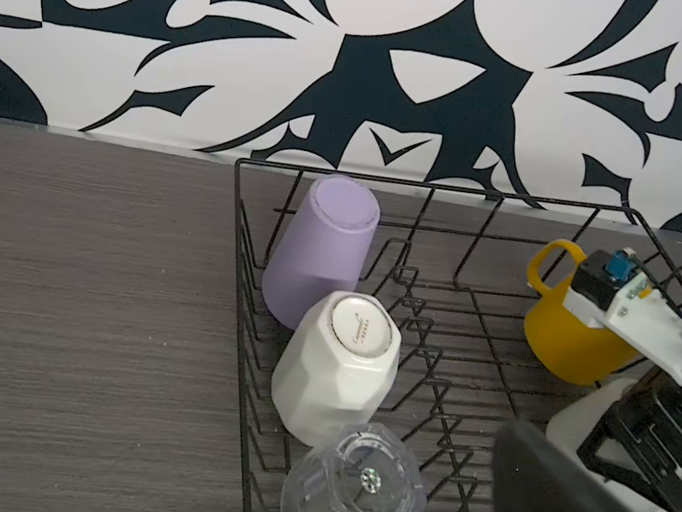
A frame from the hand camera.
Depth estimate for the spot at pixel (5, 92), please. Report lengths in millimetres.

525 millimetres

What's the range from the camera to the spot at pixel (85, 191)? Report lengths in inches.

20.6 inches

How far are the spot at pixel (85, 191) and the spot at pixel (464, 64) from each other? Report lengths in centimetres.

45.2 centimetres

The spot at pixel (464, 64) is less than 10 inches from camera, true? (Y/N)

N

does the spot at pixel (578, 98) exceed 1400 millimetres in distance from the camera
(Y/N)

N

